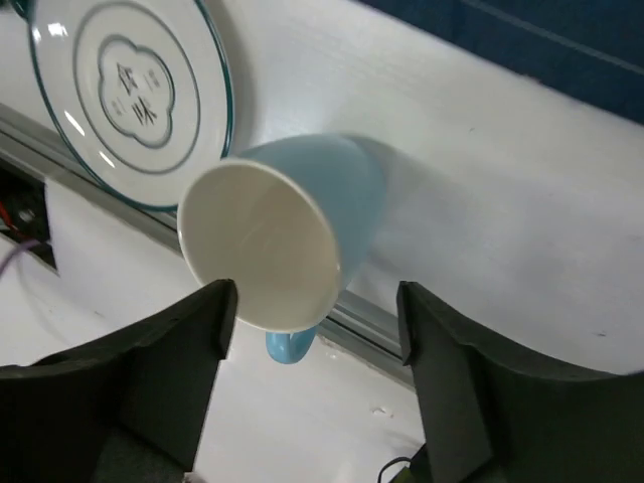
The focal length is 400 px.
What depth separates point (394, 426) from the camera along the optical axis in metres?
0.32

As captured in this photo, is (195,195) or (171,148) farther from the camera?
(171,148)

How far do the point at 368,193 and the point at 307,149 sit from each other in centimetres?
4.0

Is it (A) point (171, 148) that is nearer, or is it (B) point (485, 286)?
(B) point (485, 286)

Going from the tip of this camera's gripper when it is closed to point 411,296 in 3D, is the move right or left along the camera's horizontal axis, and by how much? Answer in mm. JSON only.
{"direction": "right", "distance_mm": 33}

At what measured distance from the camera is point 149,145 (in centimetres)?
29.8

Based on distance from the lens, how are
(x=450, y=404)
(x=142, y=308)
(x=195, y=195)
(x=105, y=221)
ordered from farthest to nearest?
(x=142, y=308) → (x=105, y=221) → (x=195, y=195) → (x=450, y=404)

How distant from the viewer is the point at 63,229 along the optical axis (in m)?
0.39

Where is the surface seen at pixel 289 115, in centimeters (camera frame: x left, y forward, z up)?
(2.6, 24.8, 7.8)

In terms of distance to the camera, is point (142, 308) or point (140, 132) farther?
point (142, 308)

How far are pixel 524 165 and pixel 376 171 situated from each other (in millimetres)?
79

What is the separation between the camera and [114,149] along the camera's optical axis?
0.31 meters

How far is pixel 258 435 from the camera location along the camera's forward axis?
404 millimetres

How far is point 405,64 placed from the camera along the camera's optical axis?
209mm

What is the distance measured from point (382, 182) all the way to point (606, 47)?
0.12m

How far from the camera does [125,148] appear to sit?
30.9cm

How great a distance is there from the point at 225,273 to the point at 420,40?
0.15 m

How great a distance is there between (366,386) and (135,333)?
9.81 inches

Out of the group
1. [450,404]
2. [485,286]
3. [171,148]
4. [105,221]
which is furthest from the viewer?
[105,221]

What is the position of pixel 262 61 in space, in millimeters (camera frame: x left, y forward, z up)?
(42, 240, 108)

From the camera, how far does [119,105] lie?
0.29m

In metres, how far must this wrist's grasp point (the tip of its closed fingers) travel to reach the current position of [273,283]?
0.06

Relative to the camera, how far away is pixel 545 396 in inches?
1.94

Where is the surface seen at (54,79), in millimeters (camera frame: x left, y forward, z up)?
(215, 304, 124)

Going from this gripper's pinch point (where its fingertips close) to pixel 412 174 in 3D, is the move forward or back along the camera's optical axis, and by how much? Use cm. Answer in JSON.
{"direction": "forward", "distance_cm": 8.3}

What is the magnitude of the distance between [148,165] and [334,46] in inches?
6.94

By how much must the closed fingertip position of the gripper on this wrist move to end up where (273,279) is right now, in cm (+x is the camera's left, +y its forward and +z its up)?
(2.4, 5.2, -0.2)
